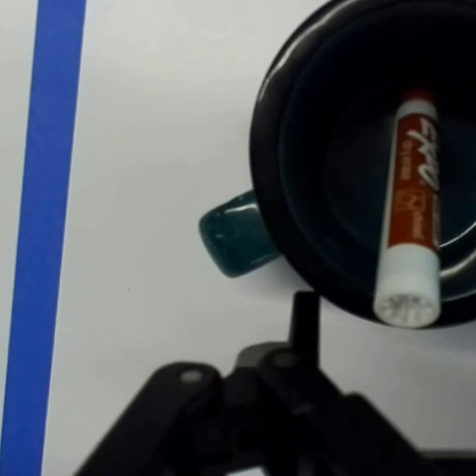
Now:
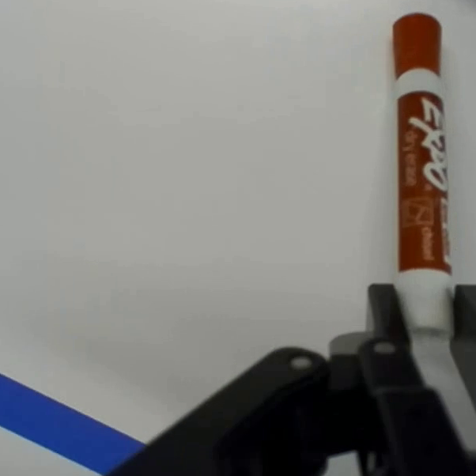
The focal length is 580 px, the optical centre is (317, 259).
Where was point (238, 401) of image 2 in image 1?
on the gripper
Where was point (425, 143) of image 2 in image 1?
moved
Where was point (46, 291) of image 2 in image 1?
out of view
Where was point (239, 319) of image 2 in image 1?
out of view
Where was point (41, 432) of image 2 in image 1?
out of view
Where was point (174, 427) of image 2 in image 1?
on the gripper
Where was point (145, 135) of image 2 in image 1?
out of view
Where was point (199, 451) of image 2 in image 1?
on the gripper
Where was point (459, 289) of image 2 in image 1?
on the gripper
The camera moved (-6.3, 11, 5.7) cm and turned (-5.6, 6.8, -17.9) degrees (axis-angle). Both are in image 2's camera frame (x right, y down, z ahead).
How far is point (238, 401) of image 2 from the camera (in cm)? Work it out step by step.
In image 1: it moves with the camera, so can't triangulate
Estimated depth: about 10.7 cm
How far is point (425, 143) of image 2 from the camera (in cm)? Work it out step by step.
In image 1: it moved, so can't triangulate
Estimated depth: about 19.3 cm
